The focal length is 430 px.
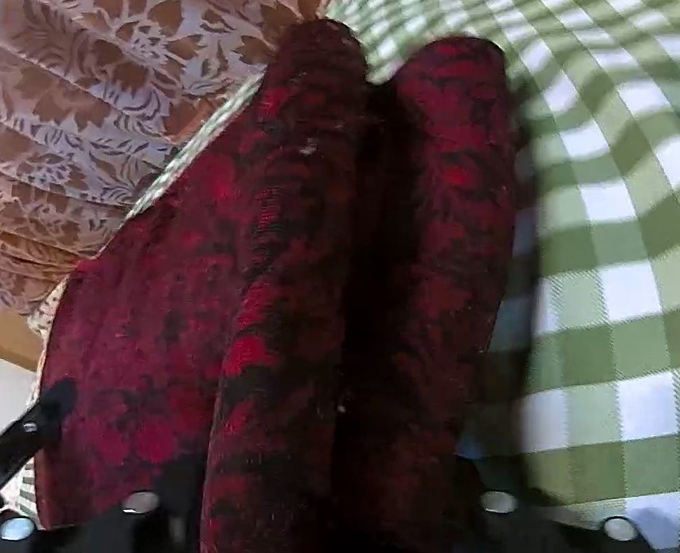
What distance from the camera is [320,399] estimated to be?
3.57 inches

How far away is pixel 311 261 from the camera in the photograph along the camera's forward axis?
103 mm

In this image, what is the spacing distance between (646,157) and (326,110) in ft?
0.31

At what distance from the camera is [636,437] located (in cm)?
6.9

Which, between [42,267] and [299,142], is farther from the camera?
[42,267]

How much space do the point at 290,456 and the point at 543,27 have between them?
8.16 inches

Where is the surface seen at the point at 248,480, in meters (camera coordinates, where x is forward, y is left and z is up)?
(0.078, 0.018, -0.041)

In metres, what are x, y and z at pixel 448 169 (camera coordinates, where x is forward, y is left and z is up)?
(0.117, -0.031, 0.031)

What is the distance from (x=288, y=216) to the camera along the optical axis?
107 millimetres

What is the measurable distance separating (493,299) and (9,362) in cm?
227.3

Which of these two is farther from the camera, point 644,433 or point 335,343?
point 335,343

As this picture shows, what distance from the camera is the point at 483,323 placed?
0.335 ft

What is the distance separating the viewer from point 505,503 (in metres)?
0.07

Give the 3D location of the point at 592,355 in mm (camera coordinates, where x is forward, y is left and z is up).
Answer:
(84, -58, -17)

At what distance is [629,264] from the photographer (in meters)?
0.09

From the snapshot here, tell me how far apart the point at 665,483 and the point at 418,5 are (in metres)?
0.32

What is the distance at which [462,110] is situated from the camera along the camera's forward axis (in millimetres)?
124

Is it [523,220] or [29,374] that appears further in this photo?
[29,374]

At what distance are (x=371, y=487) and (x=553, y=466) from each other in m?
0.04

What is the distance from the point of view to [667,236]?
0.08 meters

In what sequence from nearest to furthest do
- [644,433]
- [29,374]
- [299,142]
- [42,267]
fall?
[644,433]
[299,142]
[42,267]
[29,374]

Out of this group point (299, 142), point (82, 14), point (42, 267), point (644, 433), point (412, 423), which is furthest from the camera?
point (42, 267)
